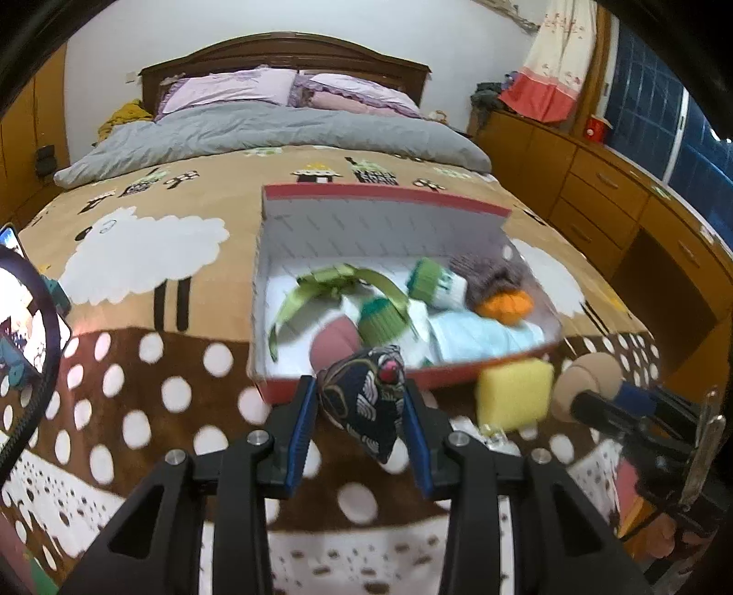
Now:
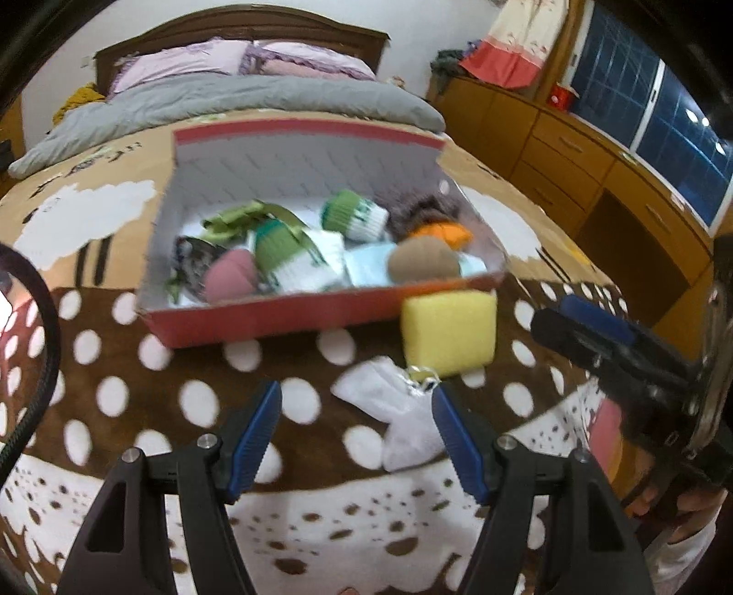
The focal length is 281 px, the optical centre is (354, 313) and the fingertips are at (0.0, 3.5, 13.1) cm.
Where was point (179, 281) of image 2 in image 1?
[276, 338]
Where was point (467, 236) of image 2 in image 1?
[529, 305]
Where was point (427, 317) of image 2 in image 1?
[501, 387]
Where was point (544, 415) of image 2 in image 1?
[581, 460]
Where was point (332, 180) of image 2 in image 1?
[409, 242]
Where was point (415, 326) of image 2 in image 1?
[491, 394]
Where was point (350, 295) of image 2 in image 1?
[443, 369]
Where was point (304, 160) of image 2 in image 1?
[386, 224]
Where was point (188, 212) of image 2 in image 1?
[272, 264]
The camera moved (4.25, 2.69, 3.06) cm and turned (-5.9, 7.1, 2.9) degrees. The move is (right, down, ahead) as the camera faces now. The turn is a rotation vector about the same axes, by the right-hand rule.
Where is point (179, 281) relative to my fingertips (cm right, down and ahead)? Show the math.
Match in image 1: (276, 338)
Lens distortion: too large to triangulate
Estimated depth ≈ 18.6 cm
Right of the camera ≈ -13.5 cm
Down from the camera ≈ -2.5 cm
Offset = (right, down, depth) - fingertips = (-13.5, -2.5, 18.6) - (0.0, 3.5, 13.1) = (-13.5, -6.0, 5.5) cm
Between the fingers? no
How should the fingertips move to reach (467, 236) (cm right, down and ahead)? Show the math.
Match in image 1: (529, 305)
Lens distortion: too large to triangulate
Estimated depth ≈ 22.6 cm
Right of the camera ≈ 9.9 cm
Down from the camera ≈ -6.7 cm
Offset = (right, down, depth) - fingertips = (9.9, -6.7, 22.6) - (0.0, 3.5, 13.1) = (9.9, -10.2, 9.5) cm
Between the fingers? no
